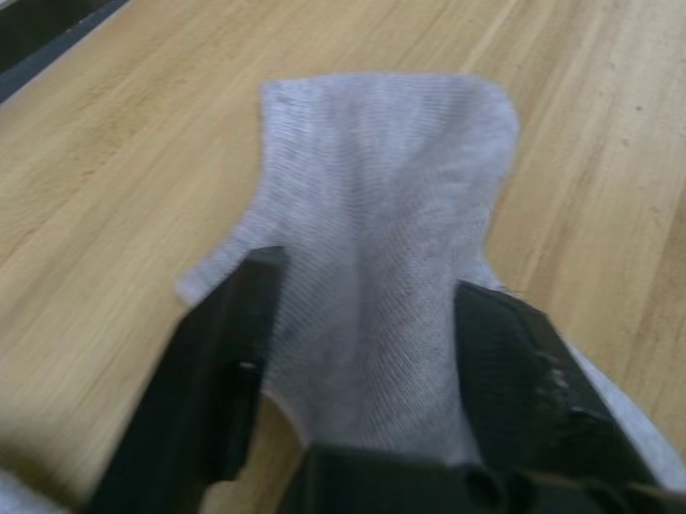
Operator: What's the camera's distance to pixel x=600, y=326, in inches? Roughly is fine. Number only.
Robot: 5
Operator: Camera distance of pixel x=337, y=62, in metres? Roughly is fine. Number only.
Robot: 0.15
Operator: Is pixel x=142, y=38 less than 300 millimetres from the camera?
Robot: Yes.
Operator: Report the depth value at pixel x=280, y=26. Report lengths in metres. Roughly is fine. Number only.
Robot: 0.17
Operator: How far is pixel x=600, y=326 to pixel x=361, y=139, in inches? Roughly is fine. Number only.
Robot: 3
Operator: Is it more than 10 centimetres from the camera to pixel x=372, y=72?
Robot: Yes.
